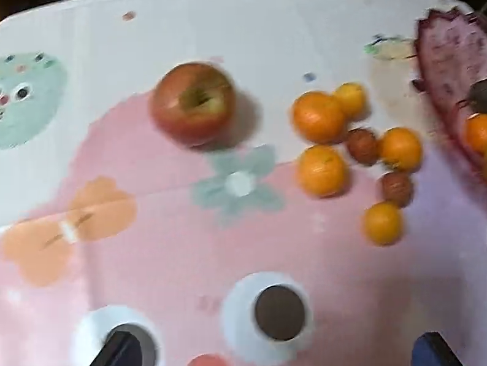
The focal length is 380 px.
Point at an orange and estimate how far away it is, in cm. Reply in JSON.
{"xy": [316, 112], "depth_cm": 29.3}
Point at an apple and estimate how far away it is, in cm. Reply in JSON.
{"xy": [194, 103], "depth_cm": 25.3}
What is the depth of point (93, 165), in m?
0.274
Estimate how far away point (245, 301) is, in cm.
27.1
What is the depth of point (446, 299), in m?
0.306
